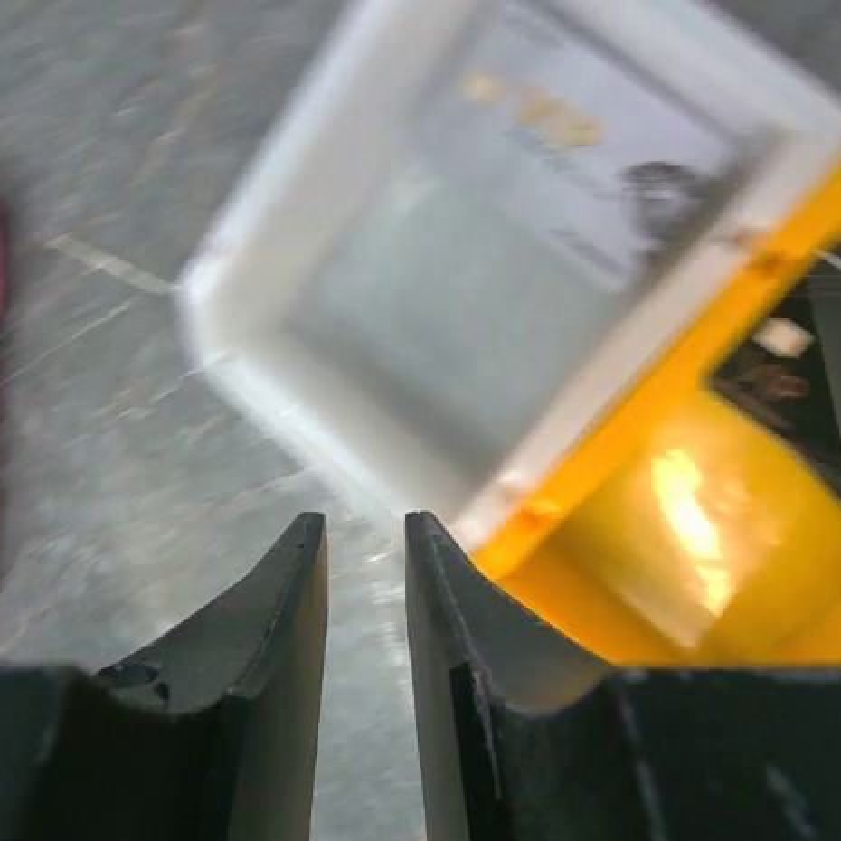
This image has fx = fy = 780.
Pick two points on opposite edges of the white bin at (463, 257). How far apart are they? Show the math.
True size ≈ 12.0 cm
Edge pixels: (322, 54), (656, 358)
Size in pixels = √((656 - 322)² + (358 - 54)²) = 452 px
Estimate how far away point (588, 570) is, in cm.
29.3
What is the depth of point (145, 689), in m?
0.067
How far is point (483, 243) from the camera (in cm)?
28.0
